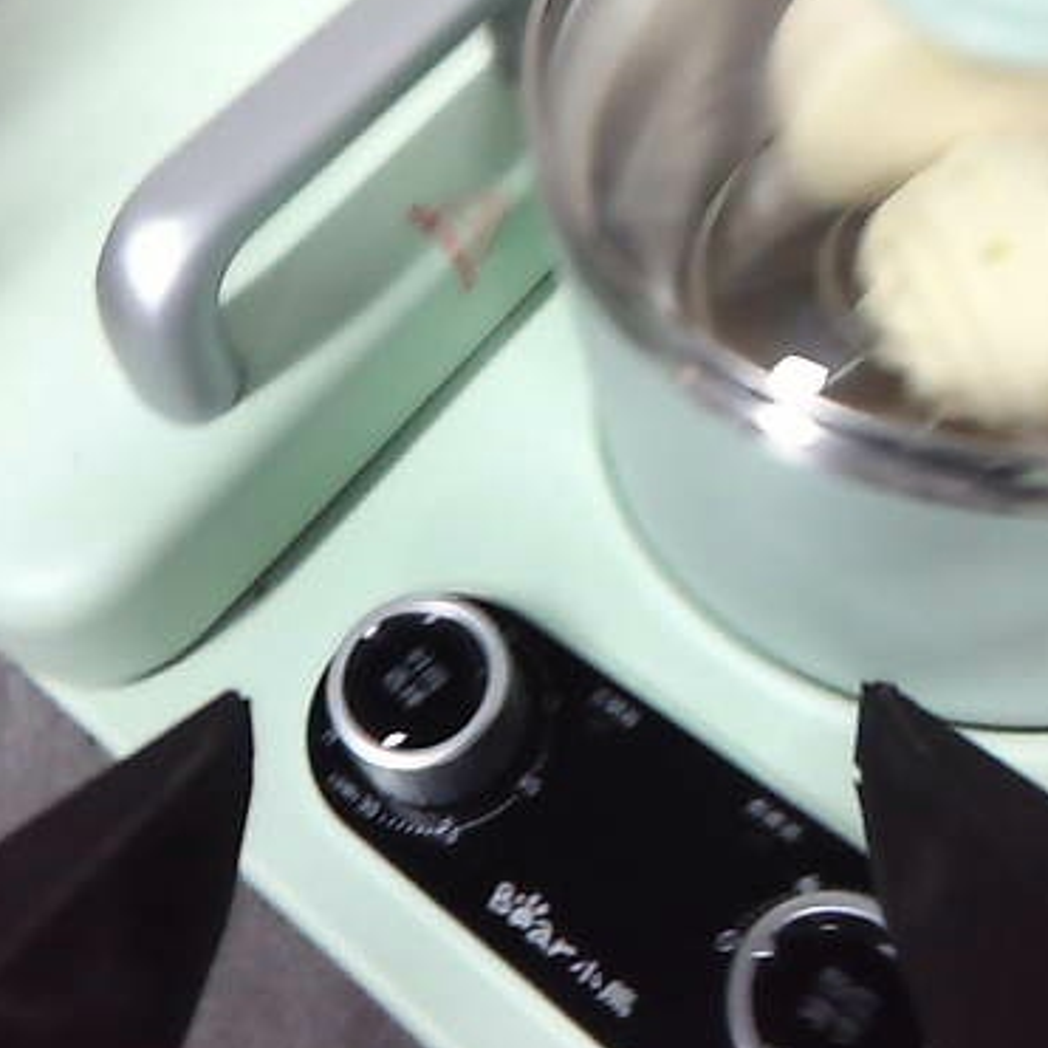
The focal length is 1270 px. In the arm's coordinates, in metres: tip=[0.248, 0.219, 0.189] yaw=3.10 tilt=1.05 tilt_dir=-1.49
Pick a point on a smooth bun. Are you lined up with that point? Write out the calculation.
Smooth bun: pixel (882, 86)
Where the gripper would land if lowered straight down: (680, 1012)
Gap right in the image ≈ 0.052 m
Gap up in the image ≈ 0.137 m
Image right, in the arm's axes = (cos(yaw), sin(yaw)) = (cos(3.10), sin(3.10)) = (-0.999, 0.042)
Image up, in the arm's axes = (-sin(yaw), cos(yaw)) = (-0.042, -0.999)
Move = gap right × image right + gap up × image up = 0.052 × (-0.999, 0.042) + 0.137 × (-0.042, -0.999) = (-0.058, -0.135) m
Target = tip + move = (0.248, 0.219) + (-0.058, -0.135) = (0.190, 0.084) m
Length of the move = √((-0.058)² + (-0.135)²) = 0.147 m
Lined up (within 0.02 m)? 0.147 ≥ 0.02, so no
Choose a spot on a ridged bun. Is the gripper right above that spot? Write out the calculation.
Ridged bun: pixel (1032, 281)
Where the gripper would land if lowered straight down: (680, 1012)
Gap right in the image ≈ 0.067 m
Gap up in the image ≈ 0.089 m
Image right, in the arm's axes = (cos(yaw), sin(yaw)) = (cos(3.10), sin(3.10)) = (-0.999, 0.042)
Image up, in the arm's axes = (-sin(yaw), cos(yaw)) = (-0.042, -0.999)
Move = gap right × image right + gap up × image up = 0.067 × (-0.999, 0.042) + 0.089 × (-0.042, -0.999) = (-0.071, -0.086) m
Target = tip + move = (0.248, 0.219) + (-0.071, -0.086) = (0.177, 0.133) m
Length of the move = √((-0.071)² + (-0.086)²) = 0.112 m
Lined up (within 0.02 m)? 0.112 ≥ 0.02, so no
